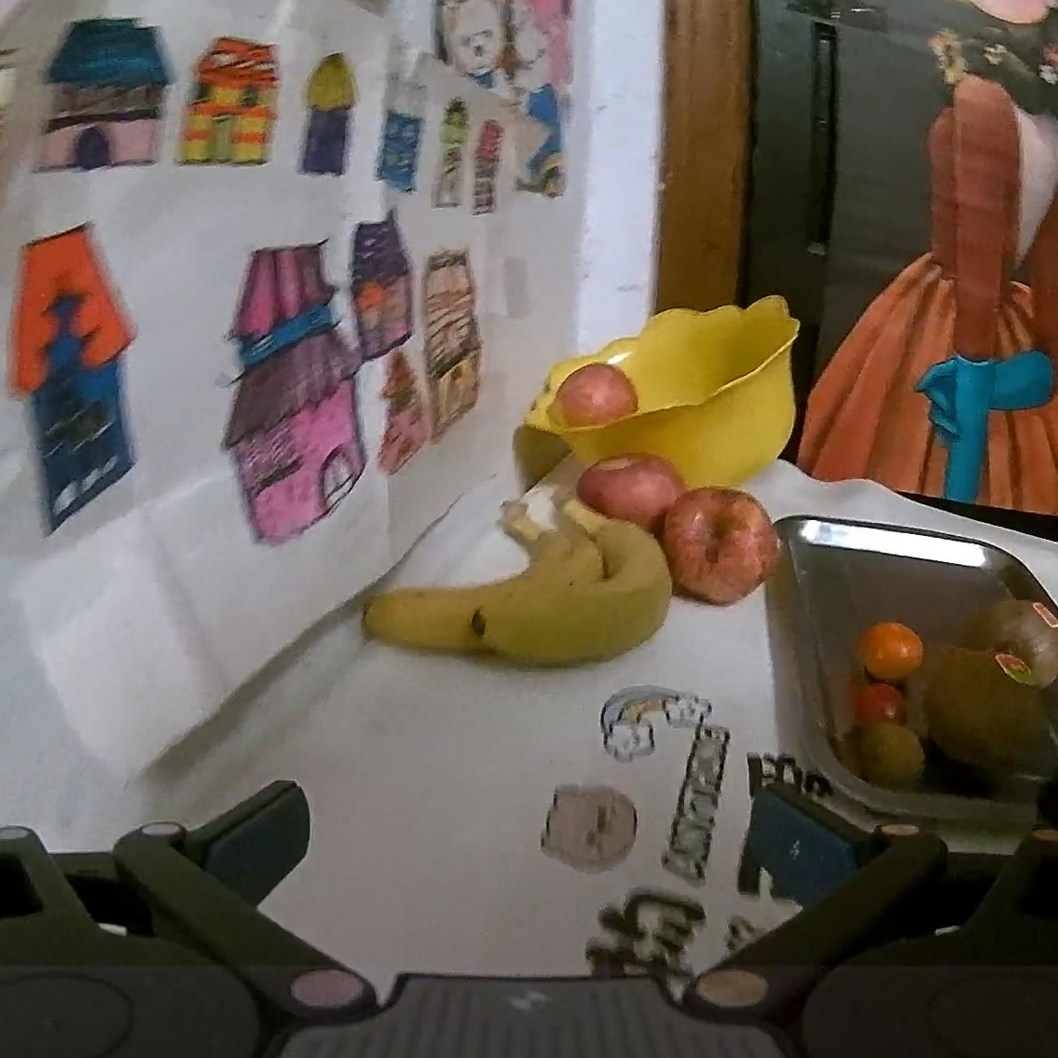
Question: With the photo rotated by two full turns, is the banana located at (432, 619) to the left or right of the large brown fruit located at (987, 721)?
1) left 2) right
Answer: 1) left

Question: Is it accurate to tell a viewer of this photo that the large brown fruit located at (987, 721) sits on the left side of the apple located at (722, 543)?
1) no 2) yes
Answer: 1) no

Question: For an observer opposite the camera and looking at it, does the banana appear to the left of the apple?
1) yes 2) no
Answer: 2) no

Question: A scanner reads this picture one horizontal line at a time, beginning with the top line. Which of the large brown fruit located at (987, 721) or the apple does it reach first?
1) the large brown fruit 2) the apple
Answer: 2) the apple

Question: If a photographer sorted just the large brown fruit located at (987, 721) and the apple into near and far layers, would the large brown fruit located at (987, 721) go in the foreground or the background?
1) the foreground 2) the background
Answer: 1) the foreground

